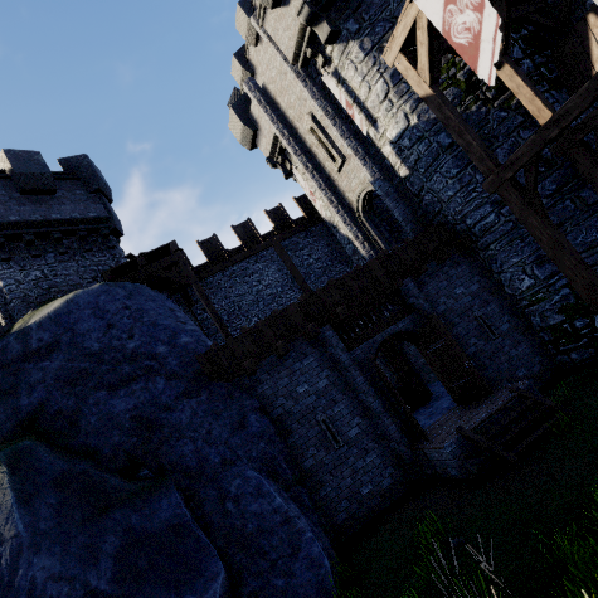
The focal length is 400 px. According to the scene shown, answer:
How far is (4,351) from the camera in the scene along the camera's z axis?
10.3 m

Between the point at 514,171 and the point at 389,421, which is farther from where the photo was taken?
the point at 389,421

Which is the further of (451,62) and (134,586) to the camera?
(451,62)

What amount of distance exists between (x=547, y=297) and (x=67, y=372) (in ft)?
44.1

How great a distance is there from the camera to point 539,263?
1248 centimetres

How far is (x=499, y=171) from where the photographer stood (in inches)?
403

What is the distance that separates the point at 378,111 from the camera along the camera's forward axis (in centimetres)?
1456

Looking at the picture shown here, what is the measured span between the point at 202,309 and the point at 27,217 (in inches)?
299

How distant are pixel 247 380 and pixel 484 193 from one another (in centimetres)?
903

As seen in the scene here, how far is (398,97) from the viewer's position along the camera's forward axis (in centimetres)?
1392

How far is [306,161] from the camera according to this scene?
18497 millimetres

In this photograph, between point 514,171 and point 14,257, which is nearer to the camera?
point 514,171

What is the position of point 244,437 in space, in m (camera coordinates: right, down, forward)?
(-1.29, 3.26, 9.06)

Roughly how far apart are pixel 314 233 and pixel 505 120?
998 cm

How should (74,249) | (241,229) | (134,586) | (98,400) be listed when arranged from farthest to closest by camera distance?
1. (241,229)
2. (74,249)
3. (98,400)
4. (134,586)

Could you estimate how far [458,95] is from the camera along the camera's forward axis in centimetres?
1322

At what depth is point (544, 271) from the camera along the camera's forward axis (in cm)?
1243

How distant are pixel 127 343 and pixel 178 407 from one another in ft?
7.90

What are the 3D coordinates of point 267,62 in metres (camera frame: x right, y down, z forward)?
(-1.47, -10.05, 18.34)

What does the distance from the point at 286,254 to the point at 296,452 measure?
38.8ft

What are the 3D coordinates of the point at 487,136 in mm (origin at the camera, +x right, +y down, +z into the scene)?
(5458, -4673, 12939)

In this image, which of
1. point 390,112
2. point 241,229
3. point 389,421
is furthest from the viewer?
point 241,229

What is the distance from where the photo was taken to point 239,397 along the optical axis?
32.7 ft
